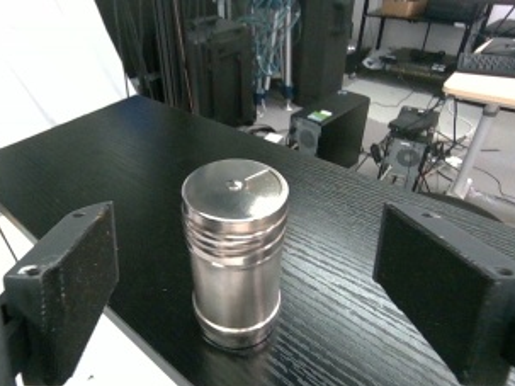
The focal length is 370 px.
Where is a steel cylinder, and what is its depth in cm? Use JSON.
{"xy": [235, 255], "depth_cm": 13.5}
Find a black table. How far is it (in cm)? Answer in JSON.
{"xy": [107, 145], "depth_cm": 34.4}
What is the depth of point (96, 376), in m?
0.391
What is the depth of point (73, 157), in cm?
33.0
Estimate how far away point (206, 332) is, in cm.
17.5
